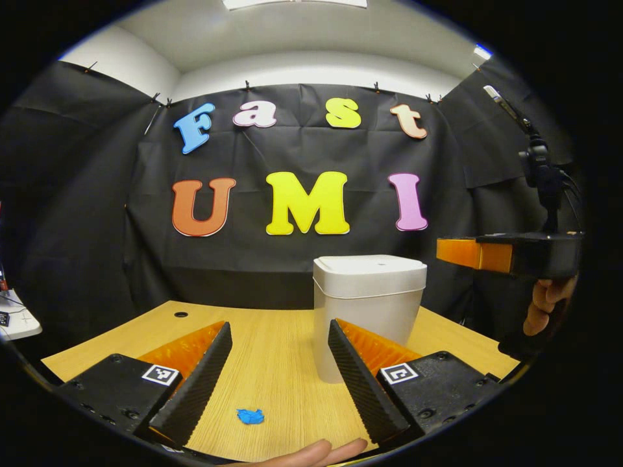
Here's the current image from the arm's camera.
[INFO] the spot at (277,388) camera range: 29.3 cm
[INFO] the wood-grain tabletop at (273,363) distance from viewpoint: 38.6 cm
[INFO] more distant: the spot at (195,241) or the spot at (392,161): the spot at (392,161)
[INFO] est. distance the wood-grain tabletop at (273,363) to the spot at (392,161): 104.4 cm
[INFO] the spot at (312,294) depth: 77.7 cm
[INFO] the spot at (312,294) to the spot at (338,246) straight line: 24.7 cm
